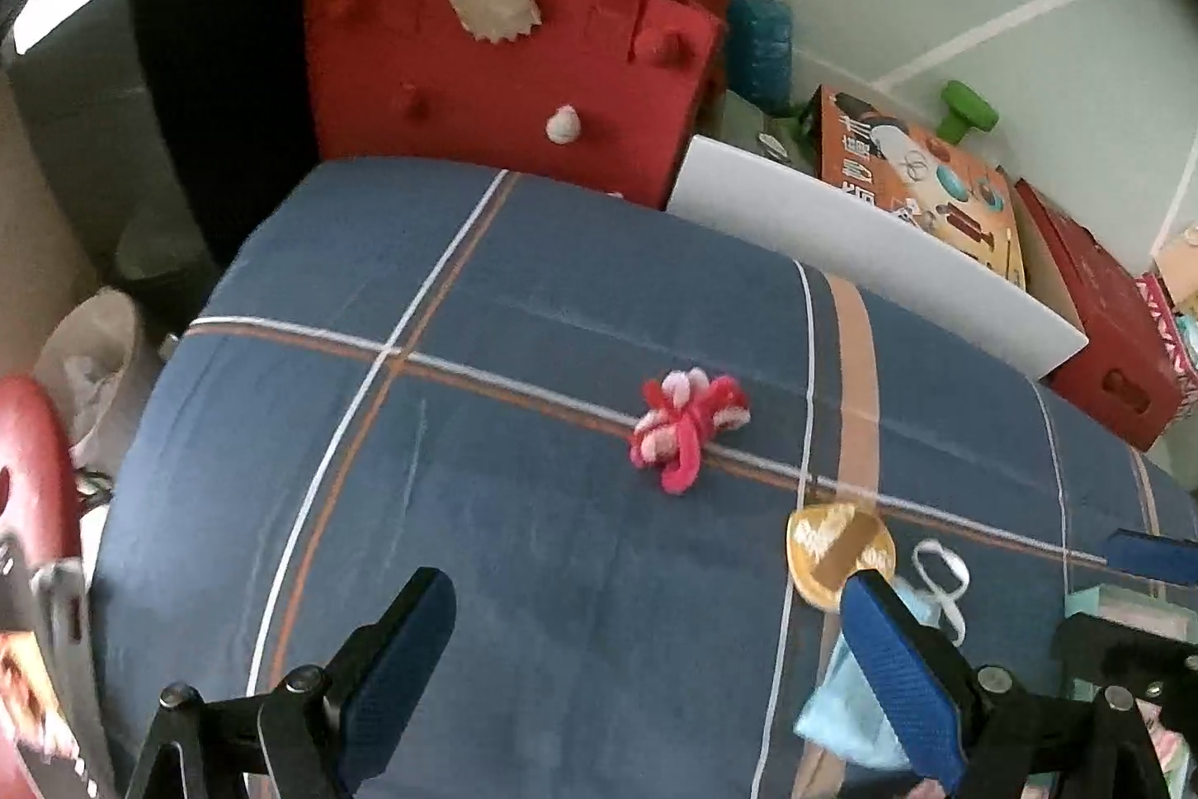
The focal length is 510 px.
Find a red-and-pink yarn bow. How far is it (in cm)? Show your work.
Pixel: (686, 425)
Endpoints: (643, 386), (708, 443)
Span in pixels = √((708 − 643)² + (443 − 386)²) = 86 px
Actual span ≈ 3.5 cm
Depth = focal length × actual span ÷ span in pixels = 510 × 3.5 ÷ 86 = 20.8 cm
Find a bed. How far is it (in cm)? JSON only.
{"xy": [563, 611], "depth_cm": 18.3}
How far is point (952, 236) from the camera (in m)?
0.366
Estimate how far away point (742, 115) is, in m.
0.333
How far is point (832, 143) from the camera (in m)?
0.363
